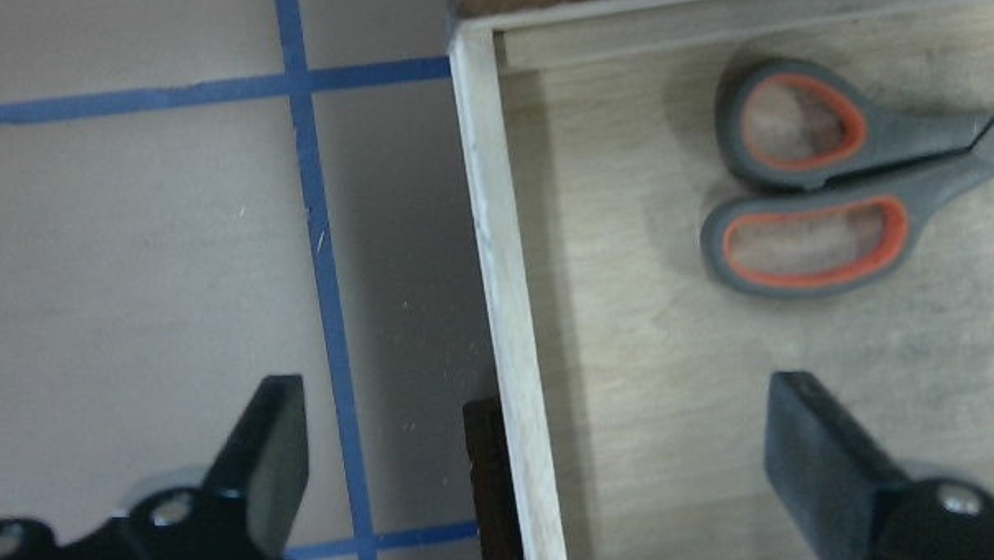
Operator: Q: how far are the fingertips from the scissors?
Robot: around 15.8 cm
